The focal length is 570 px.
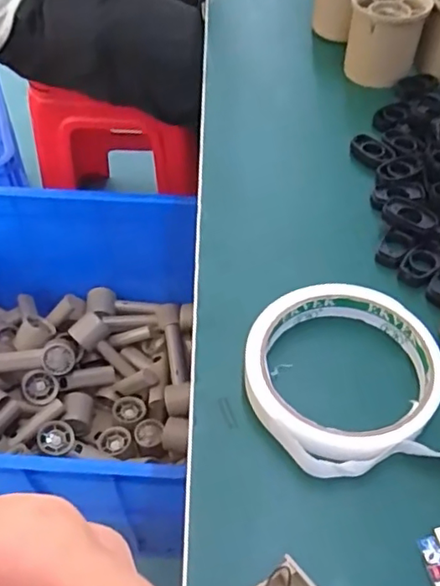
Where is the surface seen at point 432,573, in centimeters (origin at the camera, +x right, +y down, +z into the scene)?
(8.4, 11.2, 21.8)

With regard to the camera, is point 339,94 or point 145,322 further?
point 145,322

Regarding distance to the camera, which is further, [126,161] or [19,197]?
[126,161]

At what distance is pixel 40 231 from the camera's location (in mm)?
988

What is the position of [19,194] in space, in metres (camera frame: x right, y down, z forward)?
(-0.323, -0.156, 0.939)

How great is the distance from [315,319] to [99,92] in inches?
27.98

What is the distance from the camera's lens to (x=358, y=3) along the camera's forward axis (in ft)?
1.446

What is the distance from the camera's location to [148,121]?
935 mm

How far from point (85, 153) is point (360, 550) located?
1.325 m

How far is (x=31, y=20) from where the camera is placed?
2.778 ft

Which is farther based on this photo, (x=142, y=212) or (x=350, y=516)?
(x=142, y=212)

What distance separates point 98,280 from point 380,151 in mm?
746

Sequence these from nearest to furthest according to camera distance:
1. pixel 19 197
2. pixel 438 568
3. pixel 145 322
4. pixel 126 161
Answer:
pixel 438 568 → pixel 19 197 → pixel 145 322 → pixel 126 161

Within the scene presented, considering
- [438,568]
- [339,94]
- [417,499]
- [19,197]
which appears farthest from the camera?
[19,197]

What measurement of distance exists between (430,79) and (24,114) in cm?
113.3

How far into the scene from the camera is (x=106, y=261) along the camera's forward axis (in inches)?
40.44

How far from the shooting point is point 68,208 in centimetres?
95.4

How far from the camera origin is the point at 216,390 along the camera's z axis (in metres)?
0.276

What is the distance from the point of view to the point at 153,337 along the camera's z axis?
3.390 feet

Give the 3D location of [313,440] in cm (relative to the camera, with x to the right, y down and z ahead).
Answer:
(4.1, 6.5, 24.6)

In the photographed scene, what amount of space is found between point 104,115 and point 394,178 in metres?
0.704

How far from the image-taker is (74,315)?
1.017 metres

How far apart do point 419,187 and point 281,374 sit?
6.42 inches
